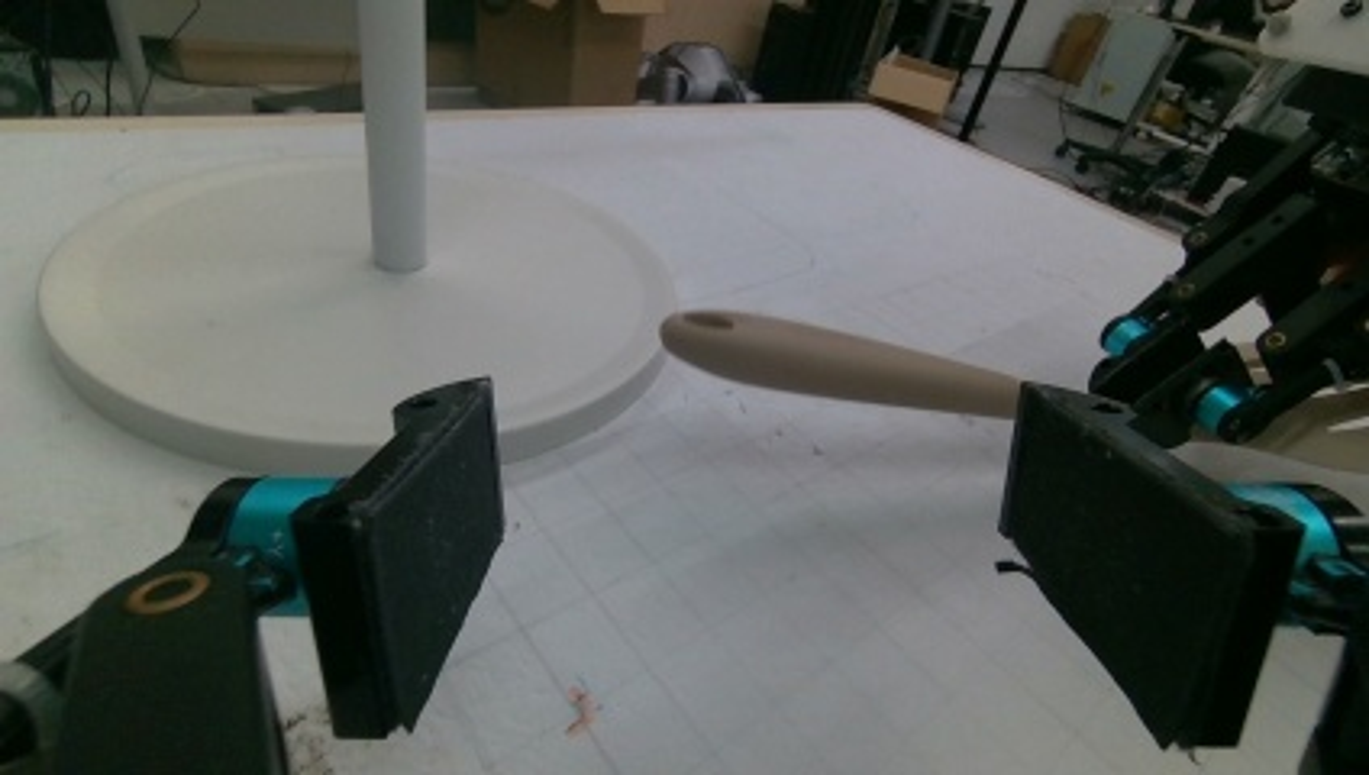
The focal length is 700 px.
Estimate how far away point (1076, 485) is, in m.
0.09
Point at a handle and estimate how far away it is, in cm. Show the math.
Pixel: (763, 350)
Edges: (834, 395), (844, 334)
Apparent span = √((844 - 834)² + (395 - 334)²) = 62 px
True span ≈ 1.7 cm
Distance = focal length · true span / apparent span = 700 · 1.7 / 62 = 19.2 cm
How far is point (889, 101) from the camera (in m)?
2.36
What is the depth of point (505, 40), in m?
2.20
